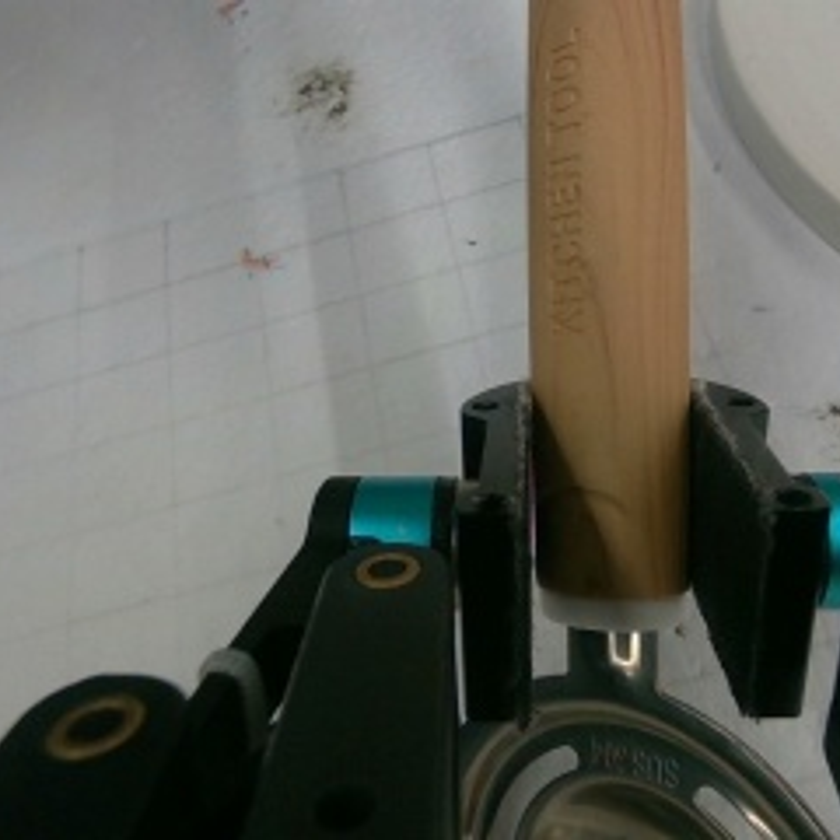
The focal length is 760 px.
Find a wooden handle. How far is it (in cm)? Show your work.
Position in the image: (607, 148)
Edge pixels: (530, 315), (687, 315)
Size in the image = 687 - 530 = 157 px
Physical size ≈ 1.9 cm
Depth = focal length * physical size / size in the image = 760 * 1.9 / 157 = 9.2 cm
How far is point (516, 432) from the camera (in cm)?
8.2
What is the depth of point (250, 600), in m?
0.150
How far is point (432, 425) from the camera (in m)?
0.160
